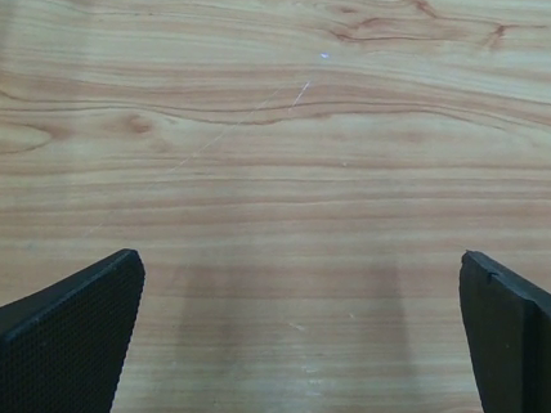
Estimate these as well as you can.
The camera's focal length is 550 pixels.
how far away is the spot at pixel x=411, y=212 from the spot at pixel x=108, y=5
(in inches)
5.9

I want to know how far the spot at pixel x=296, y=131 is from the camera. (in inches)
8.6

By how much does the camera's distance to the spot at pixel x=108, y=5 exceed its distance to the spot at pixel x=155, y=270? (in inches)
1.6

